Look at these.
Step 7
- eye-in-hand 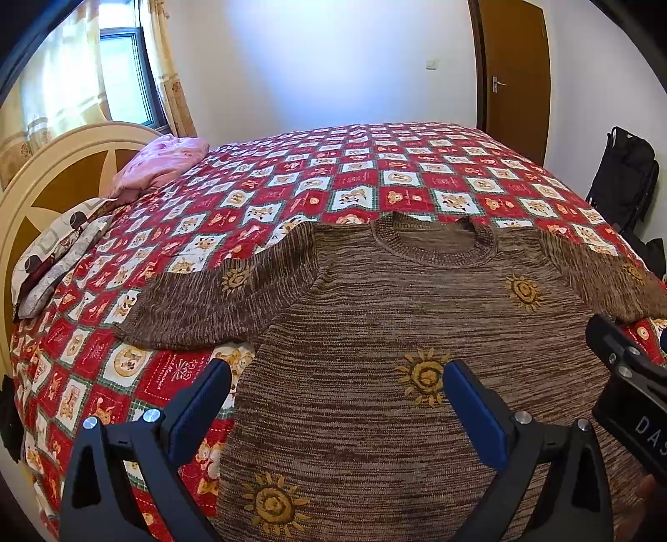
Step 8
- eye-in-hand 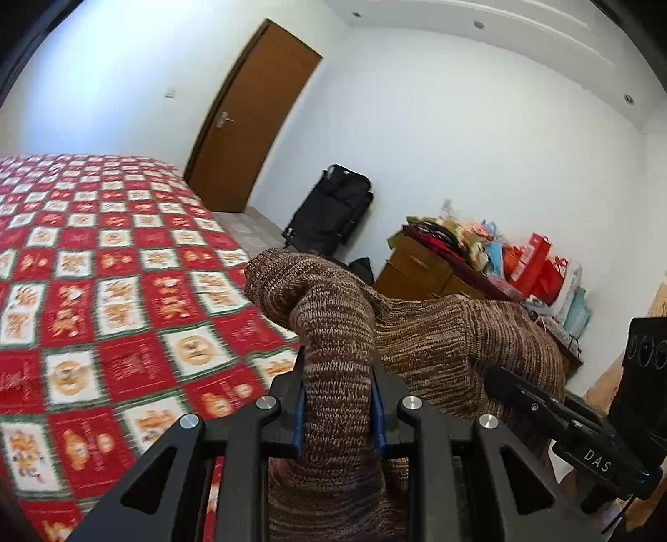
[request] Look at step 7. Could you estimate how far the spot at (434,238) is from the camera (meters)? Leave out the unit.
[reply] 0.309
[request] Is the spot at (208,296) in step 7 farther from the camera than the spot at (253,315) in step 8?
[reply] No
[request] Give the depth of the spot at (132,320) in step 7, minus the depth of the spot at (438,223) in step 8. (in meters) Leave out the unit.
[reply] -0.866
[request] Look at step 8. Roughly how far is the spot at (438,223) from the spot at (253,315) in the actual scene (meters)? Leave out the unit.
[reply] 1.030
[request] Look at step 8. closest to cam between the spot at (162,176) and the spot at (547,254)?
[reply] spot at (162,176)
